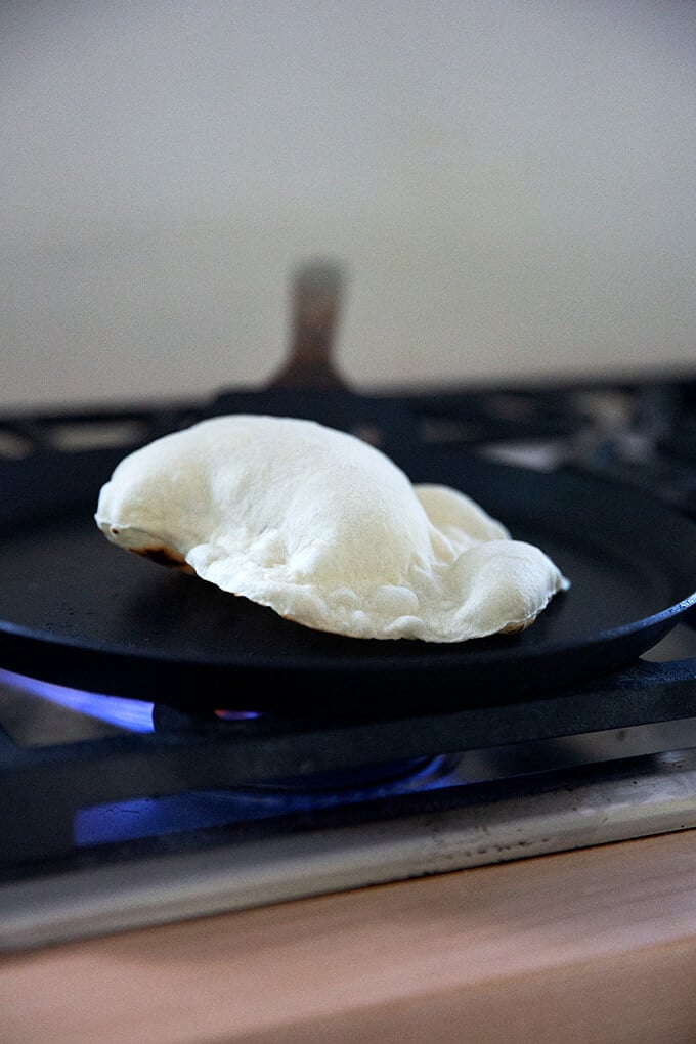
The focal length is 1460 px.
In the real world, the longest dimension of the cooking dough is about 6 in.
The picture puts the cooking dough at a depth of 18 in.
